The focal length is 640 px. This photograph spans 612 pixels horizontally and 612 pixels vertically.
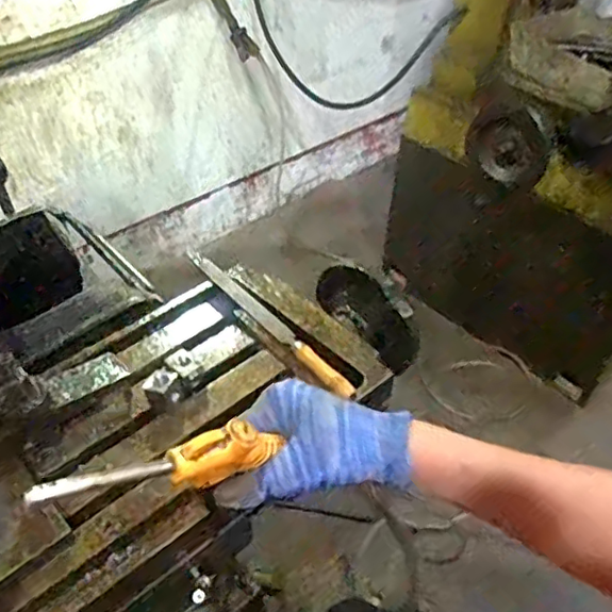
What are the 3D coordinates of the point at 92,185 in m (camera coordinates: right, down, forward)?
(-0.616, -0.344, 1.819)

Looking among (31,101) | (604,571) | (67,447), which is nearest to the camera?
(604,571)

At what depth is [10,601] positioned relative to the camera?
45.6 centimetres

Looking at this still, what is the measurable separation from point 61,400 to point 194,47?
148.6cm

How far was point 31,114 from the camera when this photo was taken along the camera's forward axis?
5.220ft

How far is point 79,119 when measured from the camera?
167.0 cm

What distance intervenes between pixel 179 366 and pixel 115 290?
0.485ft

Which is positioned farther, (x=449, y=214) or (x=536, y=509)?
(x=449, y=214)

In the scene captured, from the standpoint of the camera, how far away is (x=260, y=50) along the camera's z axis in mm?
1845

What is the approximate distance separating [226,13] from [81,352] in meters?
1.397

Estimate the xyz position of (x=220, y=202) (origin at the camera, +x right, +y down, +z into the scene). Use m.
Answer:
(-0.294, -0.351, 2.199)

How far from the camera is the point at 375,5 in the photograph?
2208 mm

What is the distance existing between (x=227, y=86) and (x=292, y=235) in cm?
52.6

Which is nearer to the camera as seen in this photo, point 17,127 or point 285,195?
point 17,127

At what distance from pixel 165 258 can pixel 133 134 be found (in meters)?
0.444

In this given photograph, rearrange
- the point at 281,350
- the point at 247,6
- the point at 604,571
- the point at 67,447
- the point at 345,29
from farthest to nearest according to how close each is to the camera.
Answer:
the point at 345,29
the point at 247,6
the point at 281,350
the point at 67,447
the point at 604,571

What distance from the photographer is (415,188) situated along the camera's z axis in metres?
1.853

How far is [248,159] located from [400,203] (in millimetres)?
546

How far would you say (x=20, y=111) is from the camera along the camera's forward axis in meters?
1.569

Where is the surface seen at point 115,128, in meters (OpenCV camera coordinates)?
(-0.528, -0.488, 1.766)

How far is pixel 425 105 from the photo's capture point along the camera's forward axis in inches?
71.66

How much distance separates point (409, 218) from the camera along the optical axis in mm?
1936

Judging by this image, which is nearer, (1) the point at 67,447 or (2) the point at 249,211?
(1) the point at 67,447
